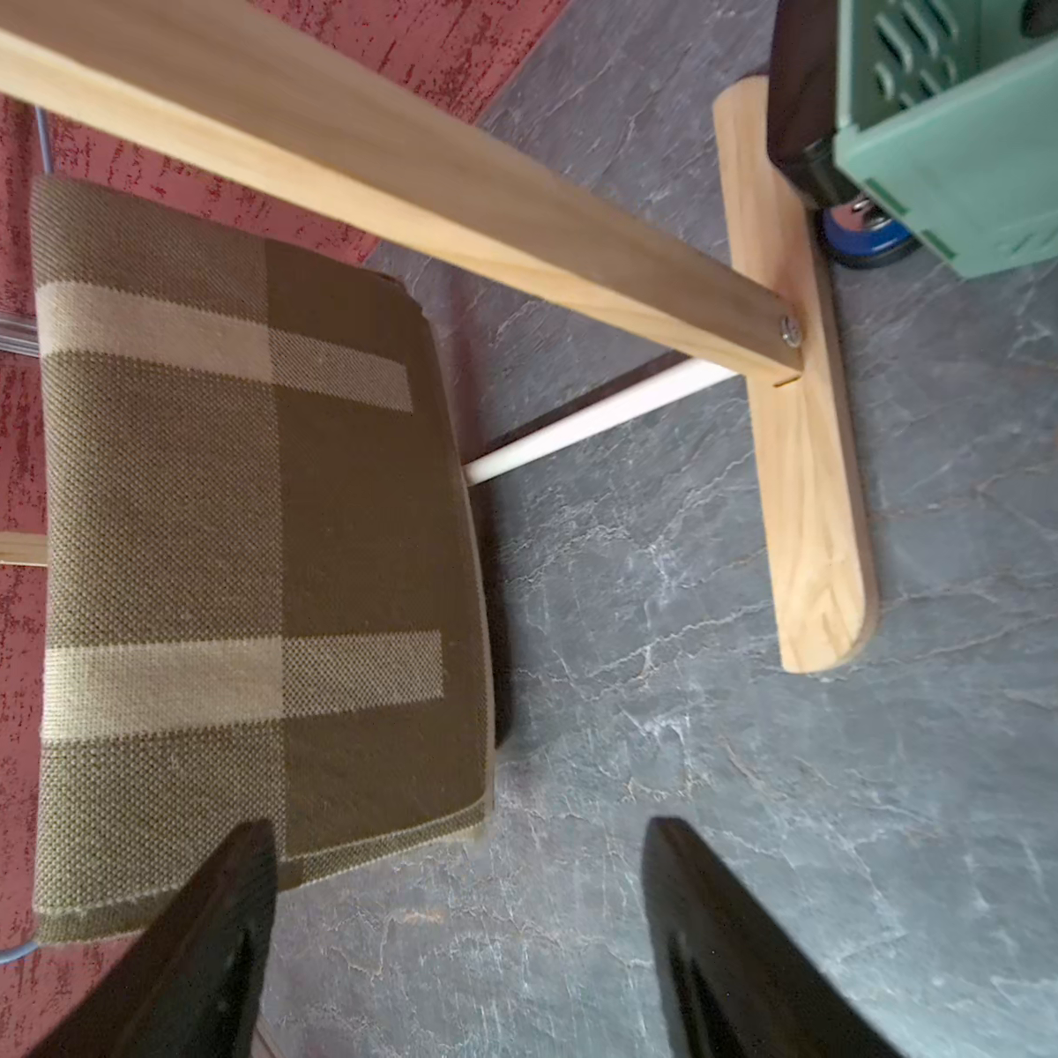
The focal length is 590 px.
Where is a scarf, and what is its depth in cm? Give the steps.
Pixel: (255, 548)
Edge pixels: (51, 559), (477, 556)
Size in pixels = sqrt((477 - 51)^2 + (559 - 556)^2) = 426 px
Real size: about 18.8 cm
Distance from the camera = focal length * real size / size in pixels = 590 * 18.8 / 426 = 26.0 cm
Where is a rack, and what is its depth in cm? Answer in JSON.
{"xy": [346, 176], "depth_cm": 11.9}
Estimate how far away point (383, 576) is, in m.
0.280
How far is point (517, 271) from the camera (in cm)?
15.3
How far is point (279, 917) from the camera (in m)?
0.624
